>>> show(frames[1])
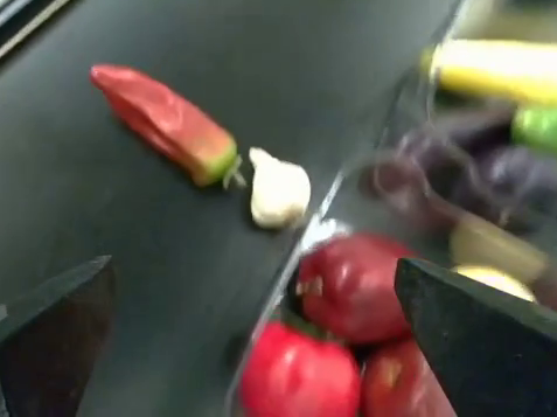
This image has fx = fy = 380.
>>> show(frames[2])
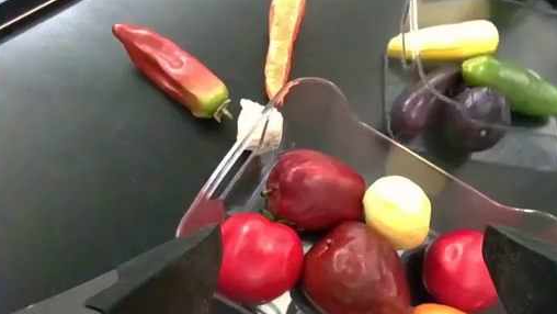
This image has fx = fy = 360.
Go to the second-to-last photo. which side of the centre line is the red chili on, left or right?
left

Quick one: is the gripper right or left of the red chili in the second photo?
right

